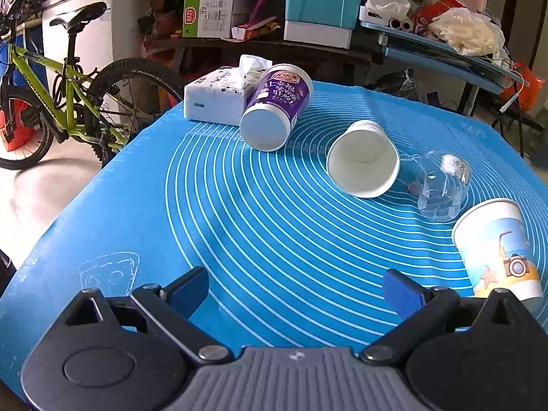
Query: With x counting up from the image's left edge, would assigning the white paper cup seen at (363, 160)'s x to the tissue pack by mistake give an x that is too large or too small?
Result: Too large
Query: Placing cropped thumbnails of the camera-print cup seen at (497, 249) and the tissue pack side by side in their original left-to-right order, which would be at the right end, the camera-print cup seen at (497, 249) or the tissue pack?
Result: The camera-print cup
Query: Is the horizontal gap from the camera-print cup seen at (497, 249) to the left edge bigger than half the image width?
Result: Yes
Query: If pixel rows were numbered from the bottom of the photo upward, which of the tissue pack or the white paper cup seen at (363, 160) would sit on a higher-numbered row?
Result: The tissue pack
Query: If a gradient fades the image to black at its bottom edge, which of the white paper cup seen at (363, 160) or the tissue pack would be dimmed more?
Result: The white paper cup
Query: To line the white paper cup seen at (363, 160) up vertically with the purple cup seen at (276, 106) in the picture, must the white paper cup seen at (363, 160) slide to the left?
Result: Yes
